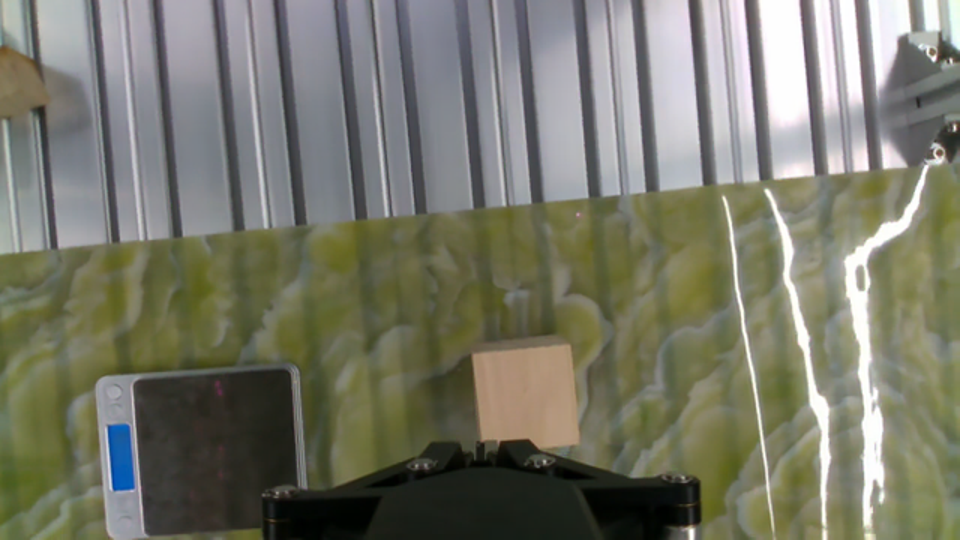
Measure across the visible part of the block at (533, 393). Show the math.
Actual size ≈ 5.9 cm
Opposite edges: (476, 399), (575, 389)
Apparent size = sqrt((575 - 476)^2 + (399 - 389)^2) = 100 px
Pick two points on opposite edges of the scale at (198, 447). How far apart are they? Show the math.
Actual size ≈ 12.6 cm
Opposite edges: (101, 459), (303, 442)
Apparent size = sqrt((303 - 101)^2 + (459 - 442)^2) = 203 px
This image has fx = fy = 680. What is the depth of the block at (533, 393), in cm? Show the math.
Distance = focal length * actual size / apparent size = 680 * 5.9 / 100 = 40.1 cm
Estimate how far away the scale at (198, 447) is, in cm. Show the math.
Distance = focal length * actual size / apparent size = 680 * 12.6 / 203 = 42.2 cm
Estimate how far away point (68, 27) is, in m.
0.441
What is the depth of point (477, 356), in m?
0.401
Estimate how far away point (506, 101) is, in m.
0.459
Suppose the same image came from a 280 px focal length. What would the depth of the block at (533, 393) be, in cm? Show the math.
Distance = focal length * actual size / apparent size = 280 * 5.9 / 100 = 16.5 cm
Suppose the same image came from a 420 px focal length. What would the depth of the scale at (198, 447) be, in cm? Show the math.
Distance = focal length * actual size / apparent size = 420 * 12.6 / 203 = 26.1 cm
